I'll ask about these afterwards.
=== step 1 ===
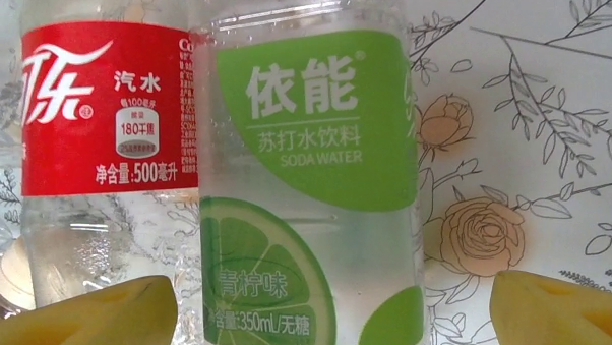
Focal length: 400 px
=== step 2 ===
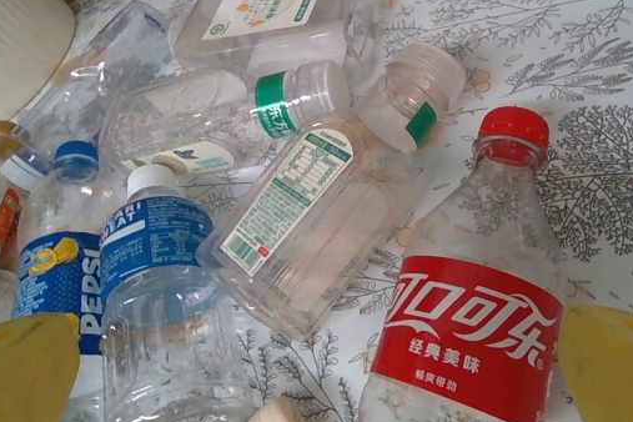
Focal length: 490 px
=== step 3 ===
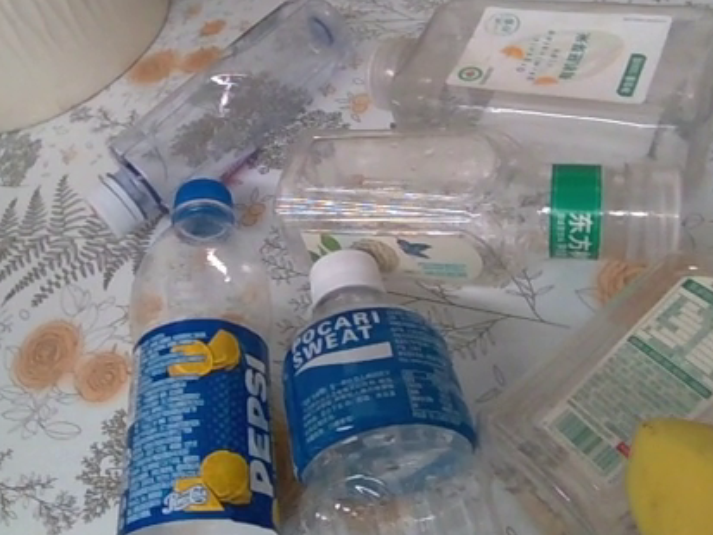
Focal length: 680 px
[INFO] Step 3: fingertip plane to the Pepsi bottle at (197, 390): 12.2 centimeters
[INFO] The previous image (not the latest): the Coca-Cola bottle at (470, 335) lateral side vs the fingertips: right
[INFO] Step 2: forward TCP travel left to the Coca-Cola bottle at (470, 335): 4.9 centimeters
